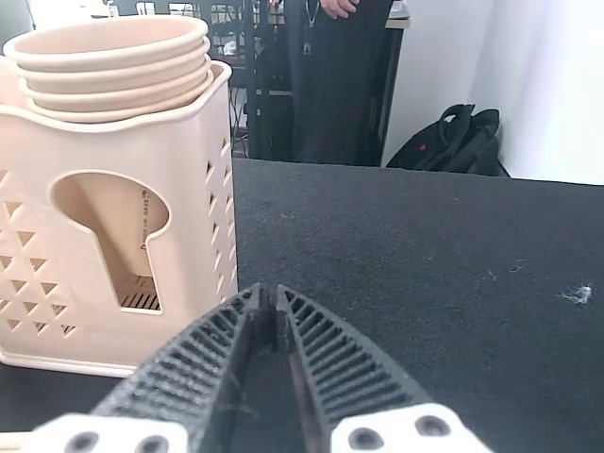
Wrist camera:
<question>distance camera the spot at (437, 35)</question>
<answer>The spot at (437, 35) is at a depth of 1620 mm.</answer>
<question>The spot at (141, 306) vs the spot at (434, 204): is the first one nearer the camera? (yes/no)</question>
<answer>yes</answer>
<question>Is the spot at (448, 289) more than 440 mm from where the picture was taken? (yes/no)</question>
<answer>no</answer>
<question>How far back from the lens is the spot at (145, 153)?</question>
<answer>Relative to the camera, the spot at (145, 153) sits at a depth of 164 mm.</answer>
